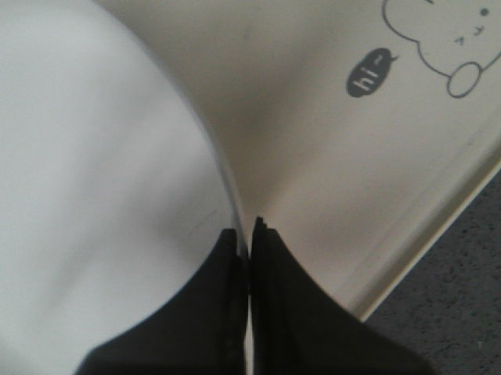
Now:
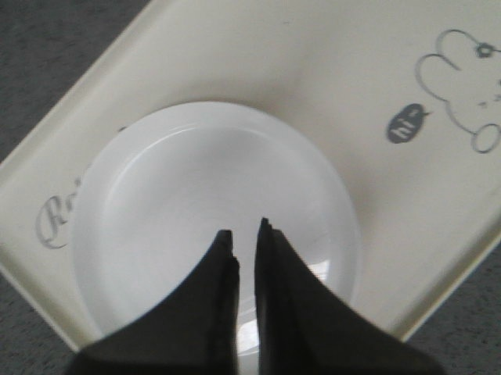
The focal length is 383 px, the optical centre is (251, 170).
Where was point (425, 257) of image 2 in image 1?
[394, 224]
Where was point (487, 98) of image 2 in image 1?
[466, 32]
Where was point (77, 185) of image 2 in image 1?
hidden
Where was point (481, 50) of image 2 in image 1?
out of view
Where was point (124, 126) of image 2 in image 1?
hidden
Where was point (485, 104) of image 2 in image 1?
[463, 39]
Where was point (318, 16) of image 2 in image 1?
out of view
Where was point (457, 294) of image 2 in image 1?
[431, 264]
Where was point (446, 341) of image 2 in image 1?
[419, 314]
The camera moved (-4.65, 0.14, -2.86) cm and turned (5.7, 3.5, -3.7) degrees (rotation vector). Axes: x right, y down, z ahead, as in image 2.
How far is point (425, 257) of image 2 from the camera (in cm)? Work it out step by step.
In image 1: (394, 224)
Lens distortion: small
With the camera's turn undone = (394, 224) rotated by (-5.7, -3.5, 3.7) degrees = (366, 270)
Disparity in x = 366 - 425 = -59 px
Pixels from centre = 366 - 251 = 115 px
Depth = (focal length * move right - pixels from centre * move ahead) / disparity = (383 * (-4.65) - 115 * (-2.86)) / (-59) = (-1780.95 - (-328.9)) / (-59) = -1452.05 / (-59) = 24.6 cm
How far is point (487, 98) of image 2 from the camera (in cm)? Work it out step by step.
In image 1: (466, 32)
Lens distortion: small
With the camera's turn undone = (466, 32) rotated by (-5.7, -3.5, 3.7) degrees = (437, 90)
Disparity in x = 437 - 487 = -50 px
Pixels from centre = 437 - 251 = 186 px
Depth = (focal length * move right - pixels from centre * move ahead) / disparity = (383 * (-4.65) - 186 * (-2.86)) / (-50) = (-1780.95 - (-531.96)) / (-50) = -1248.99 / (-50) = 25.0 cm
